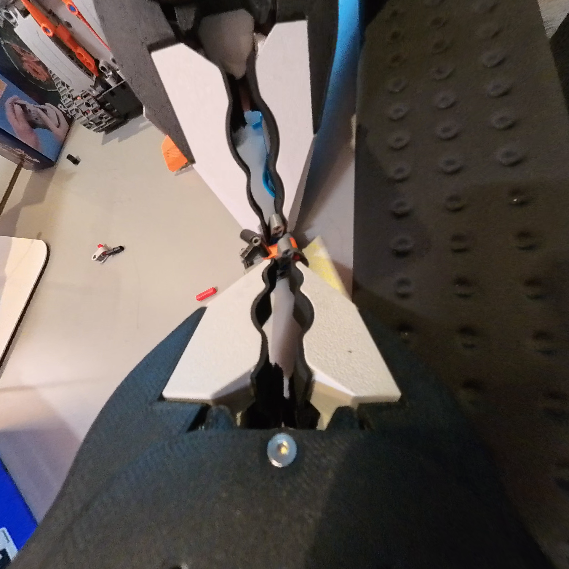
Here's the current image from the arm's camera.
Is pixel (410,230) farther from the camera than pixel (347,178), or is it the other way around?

pixel (347,178)

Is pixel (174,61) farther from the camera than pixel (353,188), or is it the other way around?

pixel (353,188)

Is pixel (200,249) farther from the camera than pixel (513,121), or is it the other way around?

pixel (200,249)

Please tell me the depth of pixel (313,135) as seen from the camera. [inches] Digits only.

4.7

